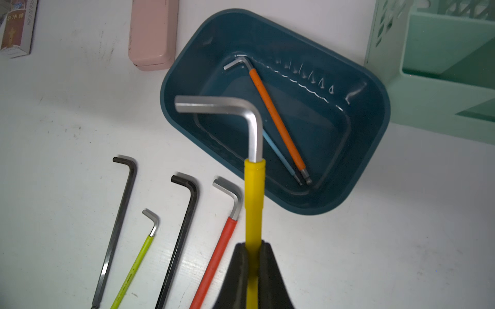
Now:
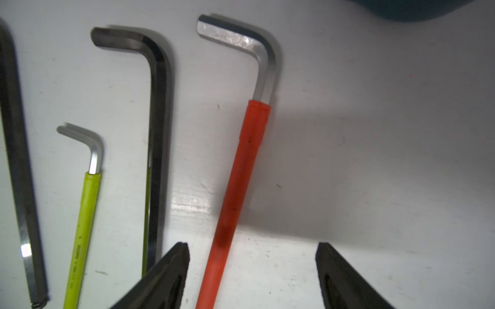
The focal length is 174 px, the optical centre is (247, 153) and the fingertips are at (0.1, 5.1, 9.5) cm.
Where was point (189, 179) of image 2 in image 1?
[195, 248]
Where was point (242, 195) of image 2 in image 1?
[218, 262]
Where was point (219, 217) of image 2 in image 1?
[205, 272]
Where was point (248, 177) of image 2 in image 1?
[222, 253]
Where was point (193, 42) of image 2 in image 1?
[210, 186]
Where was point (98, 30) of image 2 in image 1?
[174, 176]
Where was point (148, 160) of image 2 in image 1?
[179, 234]
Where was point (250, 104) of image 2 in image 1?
[228, 218]
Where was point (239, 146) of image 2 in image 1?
[221, 236]
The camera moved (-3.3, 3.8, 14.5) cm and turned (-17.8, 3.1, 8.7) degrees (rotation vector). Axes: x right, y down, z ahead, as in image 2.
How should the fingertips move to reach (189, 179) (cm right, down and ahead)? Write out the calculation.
Same point in image 1: (195, 248)
Lens distortion: small, but non-square pixels can throw off triangulation
Estimated depth: about 12.0 cm
Right of the camera = (x - centre x) * depth / focal length = (189 - 247) * 12.0 / 174 = -4.0 cm
Down from the camera = (y - centre y) * depth / focal length = (179 - 153) * 12.0 / 174 = 1.8 cm
Offset = (right, down, depth) - fingertips = (-4.0, 1.8, 12.0) - (0.1, 5.1, 9.5) = (-4.1, -3.3, 2.5) cm
Is that point where the fingertips would close? no
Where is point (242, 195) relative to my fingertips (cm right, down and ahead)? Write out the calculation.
Same point in image 1: (218, 262)
Lens distortion: small, but non-square pixels can throw off triangulation
Estimated depth: about 11.2 cm
Right of the camera: about -0.4 cm
Down from the camera: about 2.5 cm
Offset = (right, down, depth) - fingertips = (-0.4, 2.5, 11.2) - (0.1, 5.1, 9.5) = (-0.5, -2.6, 1.7) cm
Is that point where the fingertips would close? no
